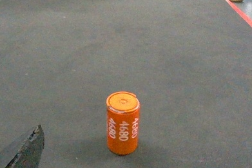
How much is the width of the orange cap at 122,123?
A: 43 millimetres
B: 83 millimetres
Answer: A: 43 millimetres
What is the true length of the orange cap at 122,123, not its size in pixels?
A: 190 millimetres
B: 90 millimetres
Answer: B: 90 millimetres
